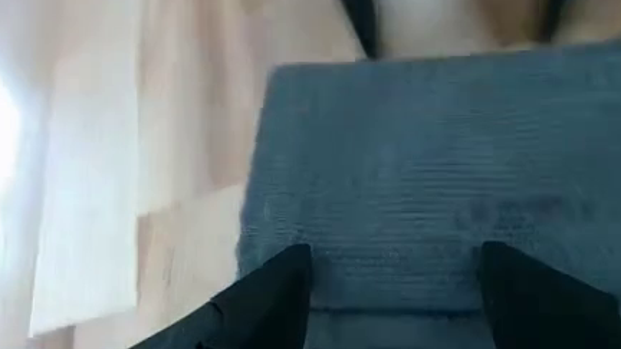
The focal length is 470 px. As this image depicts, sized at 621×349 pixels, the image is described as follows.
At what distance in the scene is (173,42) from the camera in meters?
0.209

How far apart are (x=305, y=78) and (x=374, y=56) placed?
0.029 meters

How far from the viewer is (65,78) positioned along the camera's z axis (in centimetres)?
23.1

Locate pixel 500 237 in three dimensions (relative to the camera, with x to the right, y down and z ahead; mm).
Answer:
(47, 16, 110)

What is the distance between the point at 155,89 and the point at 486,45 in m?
0.133

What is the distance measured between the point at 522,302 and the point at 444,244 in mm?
34

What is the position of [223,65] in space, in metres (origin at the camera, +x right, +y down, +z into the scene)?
(-0.034, -0.044, 0.192)

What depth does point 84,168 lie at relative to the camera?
0.201 metres

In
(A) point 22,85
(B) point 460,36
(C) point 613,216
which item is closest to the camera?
(C) point 613,216

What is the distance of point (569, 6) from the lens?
0.433ft

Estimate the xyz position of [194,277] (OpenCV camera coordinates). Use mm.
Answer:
(-38, 35, 159)

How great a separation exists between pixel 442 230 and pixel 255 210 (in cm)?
5.1

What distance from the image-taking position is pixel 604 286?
0.321 feet

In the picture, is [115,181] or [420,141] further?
[115,181]

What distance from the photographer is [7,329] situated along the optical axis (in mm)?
184

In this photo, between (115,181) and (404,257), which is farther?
(115,181)

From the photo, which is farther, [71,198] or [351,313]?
[71,198]

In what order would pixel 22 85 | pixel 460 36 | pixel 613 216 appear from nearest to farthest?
pixel 613 216, pixel 460 36, pixel 22 85

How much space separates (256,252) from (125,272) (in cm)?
7.3

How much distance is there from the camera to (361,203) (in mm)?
123

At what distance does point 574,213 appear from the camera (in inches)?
4.19

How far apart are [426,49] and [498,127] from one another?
48mm

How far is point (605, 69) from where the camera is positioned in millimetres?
116
